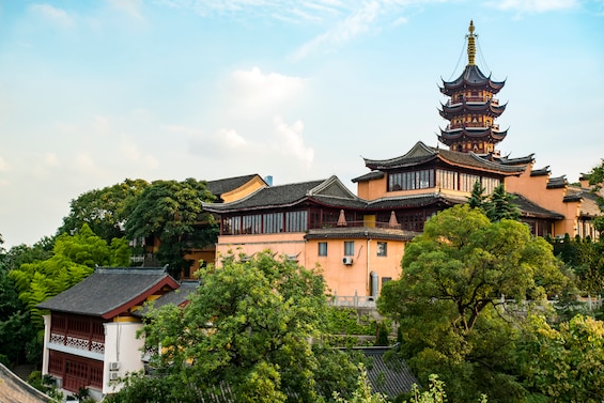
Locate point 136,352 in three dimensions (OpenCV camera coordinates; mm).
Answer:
(-6584, 5990, 24510)

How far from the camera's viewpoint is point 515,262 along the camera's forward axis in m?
15.4

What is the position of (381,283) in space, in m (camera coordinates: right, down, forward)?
(3.76, 3.91, 29.40)

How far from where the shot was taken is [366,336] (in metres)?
25.3

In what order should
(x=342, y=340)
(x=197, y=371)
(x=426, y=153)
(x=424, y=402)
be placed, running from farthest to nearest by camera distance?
1. (x=426, y=153)
2. (x=342, y=340)
3. (x=197, y=371)
4. (x=424, y=402)

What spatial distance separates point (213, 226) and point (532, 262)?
26.1 meters

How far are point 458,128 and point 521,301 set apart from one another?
3365 centimetres

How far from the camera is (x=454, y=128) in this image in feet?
156

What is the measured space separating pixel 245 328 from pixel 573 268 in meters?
20.3

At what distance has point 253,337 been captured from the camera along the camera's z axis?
39.5 ft

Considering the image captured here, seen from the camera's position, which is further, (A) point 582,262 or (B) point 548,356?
(A) point 582,262

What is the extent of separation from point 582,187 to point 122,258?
33.5m

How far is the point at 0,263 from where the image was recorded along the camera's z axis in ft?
121

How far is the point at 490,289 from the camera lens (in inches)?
619

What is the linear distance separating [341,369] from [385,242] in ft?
58.3

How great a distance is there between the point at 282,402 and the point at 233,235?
26.0 m

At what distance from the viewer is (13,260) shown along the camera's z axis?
1521 inches

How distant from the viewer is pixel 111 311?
23996 mm

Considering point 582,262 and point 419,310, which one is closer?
point 419,310

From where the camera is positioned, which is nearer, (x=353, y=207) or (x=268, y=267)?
(x=268, y=267)

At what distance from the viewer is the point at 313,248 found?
1239 inches

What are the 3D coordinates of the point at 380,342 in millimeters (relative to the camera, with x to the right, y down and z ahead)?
(2965, 5362, 23498)

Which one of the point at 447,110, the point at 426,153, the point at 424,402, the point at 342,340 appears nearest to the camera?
the point at 424,402
